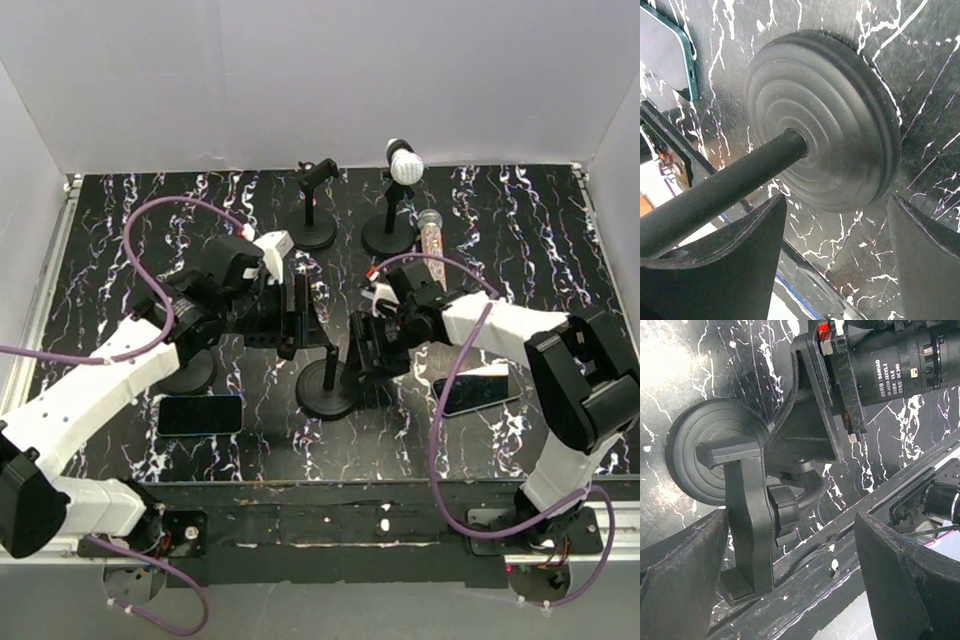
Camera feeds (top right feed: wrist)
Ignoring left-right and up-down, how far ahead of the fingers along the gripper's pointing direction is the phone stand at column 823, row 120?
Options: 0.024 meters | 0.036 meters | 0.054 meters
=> 0.036 meters
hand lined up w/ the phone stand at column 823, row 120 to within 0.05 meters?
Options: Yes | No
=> Yes
